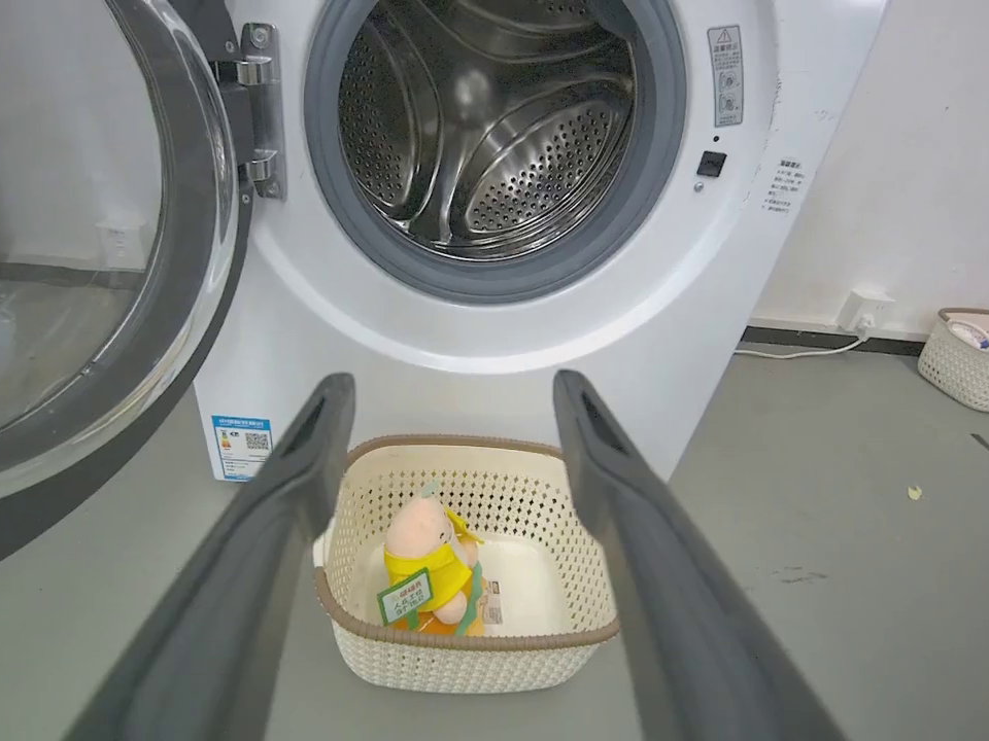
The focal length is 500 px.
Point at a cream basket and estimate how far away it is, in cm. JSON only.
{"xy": [500, 477], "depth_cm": 61.8}
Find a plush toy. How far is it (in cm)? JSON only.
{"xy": [432, 543], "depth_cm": 47.8}
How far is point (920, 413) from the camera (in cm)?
103.2
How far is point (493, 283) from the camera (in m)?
0.534
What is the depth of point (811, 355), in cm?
118.6
